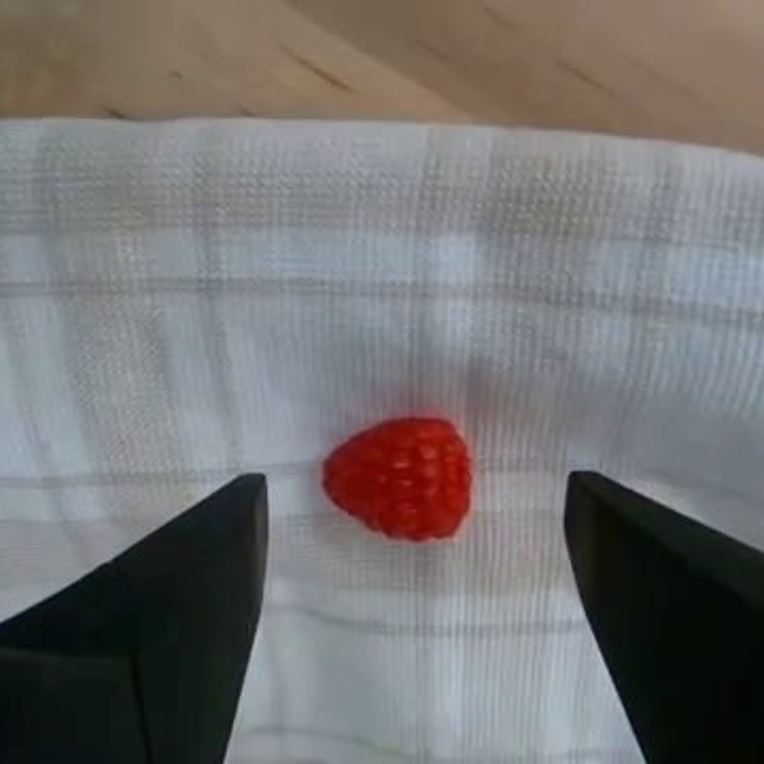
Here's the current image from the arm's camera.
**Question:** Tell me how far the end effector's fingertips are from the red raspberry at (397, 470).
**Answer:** 16 millimeters

